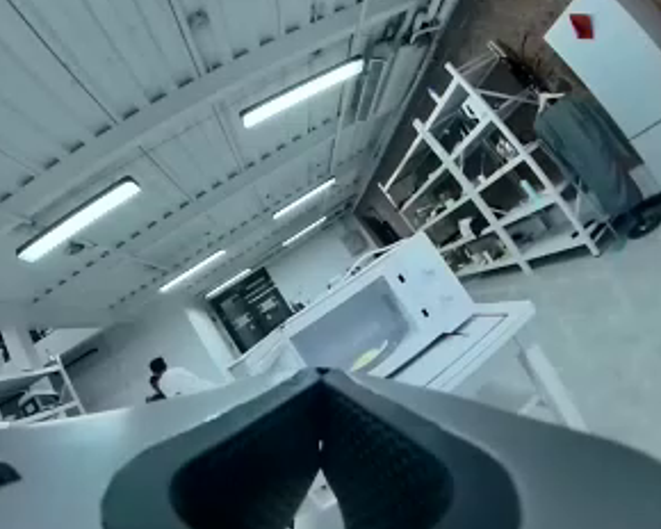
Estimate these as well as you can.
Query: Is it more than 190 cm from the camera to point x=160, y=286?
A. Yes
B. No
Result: A
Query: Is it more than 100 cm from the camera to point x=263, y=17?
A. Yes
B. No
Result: A
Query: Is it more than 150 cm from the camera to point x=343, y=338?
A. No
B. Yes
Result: A
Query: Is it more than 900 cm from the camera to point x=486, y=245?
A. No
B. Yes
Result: A
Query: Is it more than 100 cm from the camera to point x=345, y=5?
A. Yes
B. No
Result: A
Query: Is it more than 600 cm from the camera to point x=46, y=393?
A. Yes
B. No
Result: B
